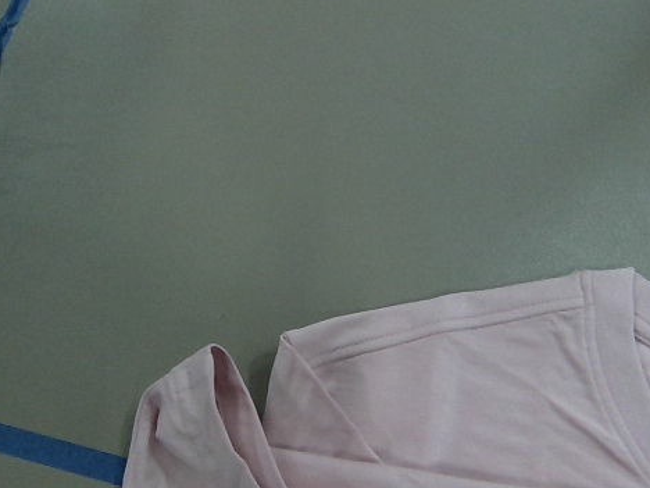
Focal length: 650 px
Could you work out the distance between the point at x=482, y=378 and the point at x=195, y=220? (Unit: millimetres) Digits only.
133
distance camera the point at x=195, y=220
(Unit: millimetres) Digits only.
269
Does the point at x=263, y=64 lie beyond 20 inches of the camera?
no
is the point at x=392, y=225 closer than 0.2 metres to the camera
no
